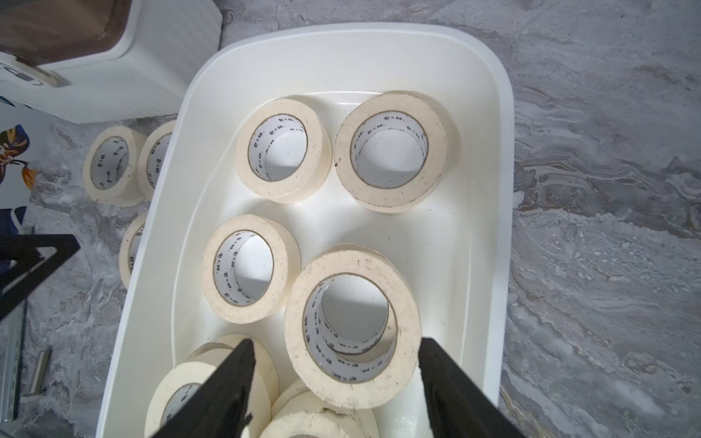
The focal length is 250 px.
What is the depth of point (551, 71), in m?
0.267
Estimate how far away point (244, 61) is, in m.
0.288
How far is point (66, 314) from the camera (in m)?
0.382
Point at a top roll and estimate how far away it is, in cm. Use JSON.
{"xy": [110, 183], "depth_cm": 40.0}
